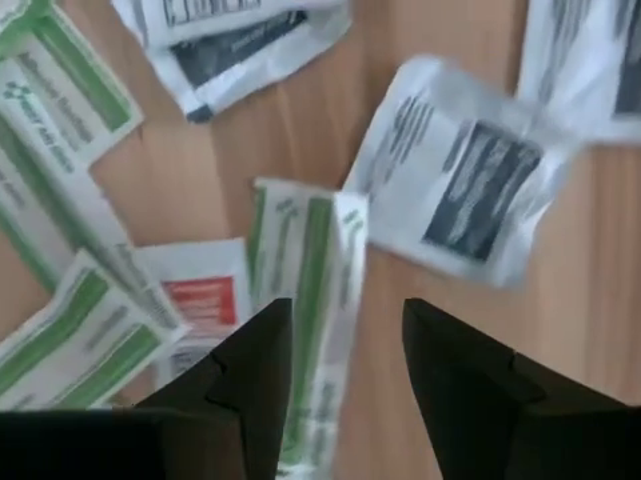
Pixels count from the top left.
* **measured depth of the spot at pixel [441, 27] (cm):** 11
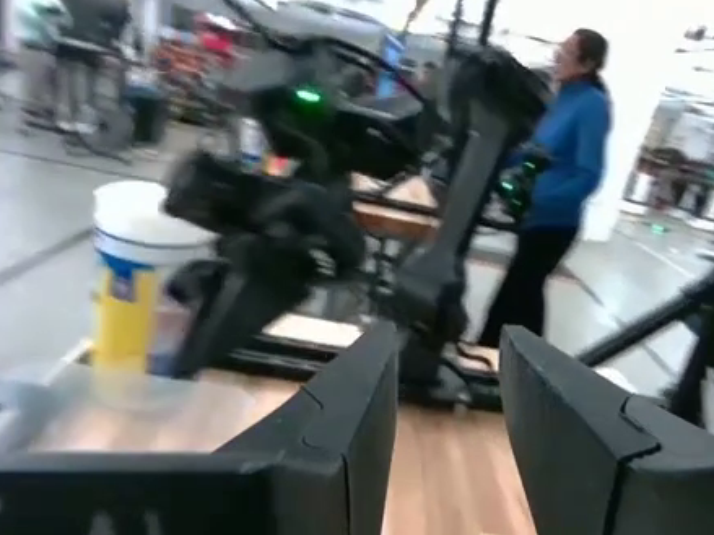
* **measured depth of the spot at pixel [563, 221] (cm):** 177
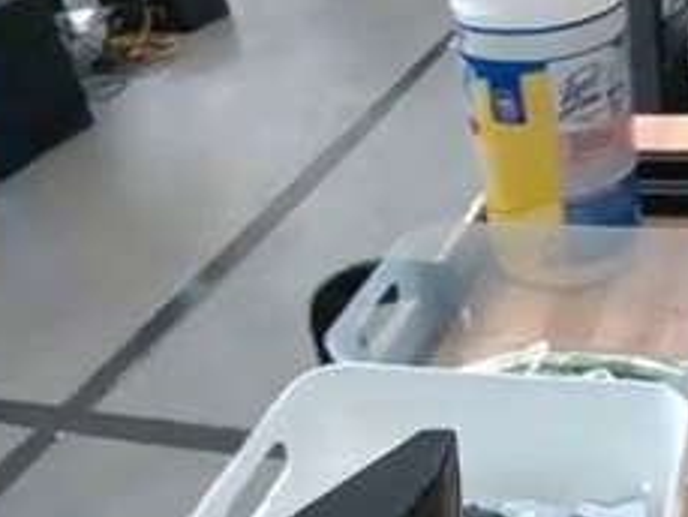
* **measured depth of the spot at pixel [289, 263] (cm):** 255
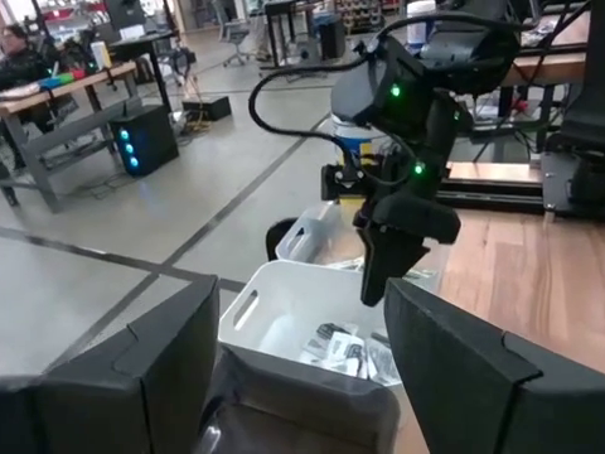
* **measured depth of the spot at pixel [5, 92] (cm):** 288
